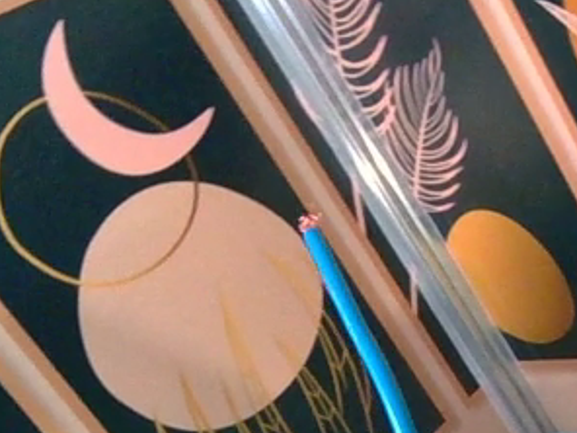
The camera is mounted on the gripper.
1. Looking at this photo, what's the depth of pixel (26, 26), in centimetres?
Somewhere near 78.0 centimetres.
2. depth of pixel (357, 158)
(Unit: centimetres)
Depth: 89.3 centimetres.
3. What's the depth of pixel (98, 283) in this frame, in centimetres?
About 76.4 centimetres.
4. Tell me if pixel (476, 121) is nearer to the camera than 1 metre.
yes
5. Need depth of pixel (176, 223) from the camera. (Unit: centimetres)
About 80.7 centimetres.
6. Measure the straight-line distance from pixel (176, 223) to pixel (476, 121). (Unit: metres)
Around 0.316 metres.
